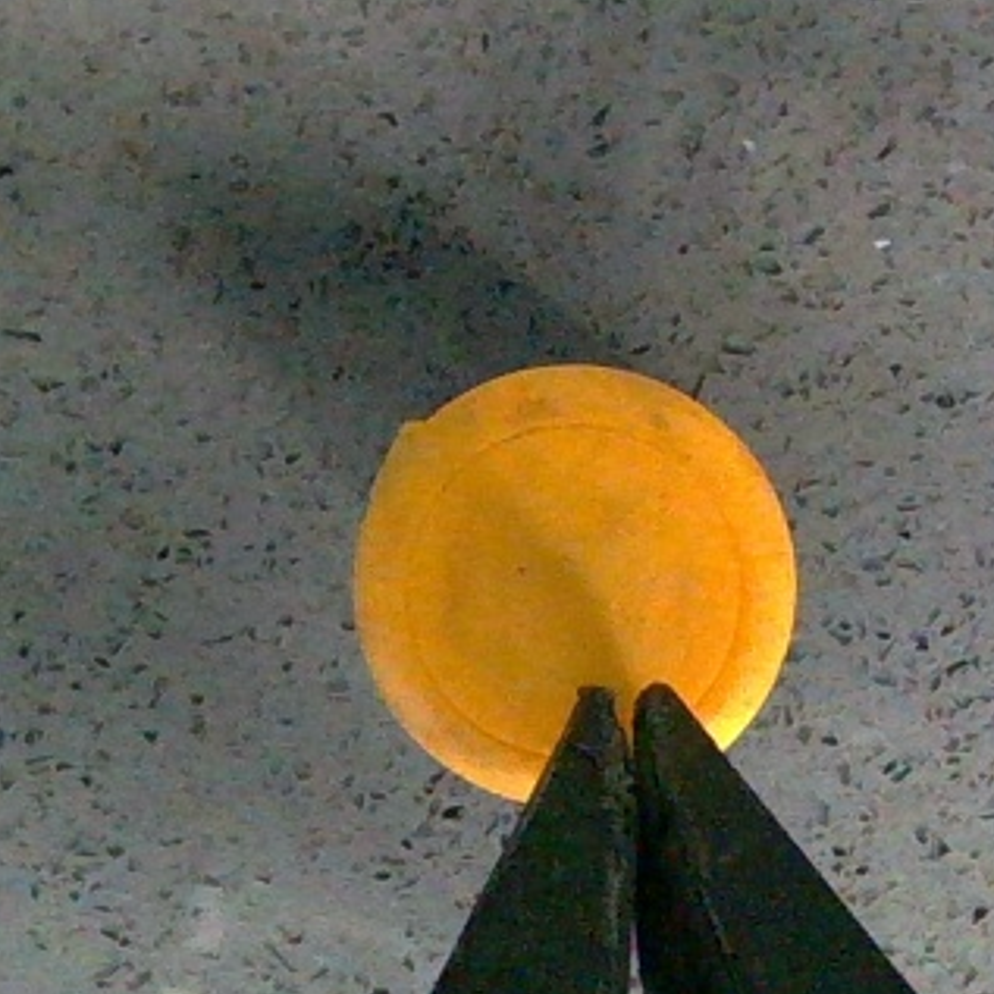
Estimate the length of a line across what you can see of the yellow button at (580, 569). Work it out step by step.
Real span ≈ 3.6 cm
Edges: (358, 629), (782, 516)
Span in the image = √((782 − 358)² + (629 − 516)²) = 439 px
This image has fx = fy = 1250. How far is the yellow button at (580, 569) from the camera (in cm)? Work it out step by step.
Depth = focal length × real span ÷ span in the image = 1250 × 3.6 ÷ 439 = 10.3 cm
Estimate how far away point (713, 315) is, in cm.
17.0
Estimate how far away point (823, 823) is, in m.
0.168
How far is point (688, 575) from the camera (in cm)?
10.1
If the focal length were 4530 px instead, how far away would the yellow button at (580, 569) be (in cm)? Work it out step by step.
Depth = focal length × real span ÷ span in the image = 4530 × 3.6 ÷ 439 = 37.1 cm
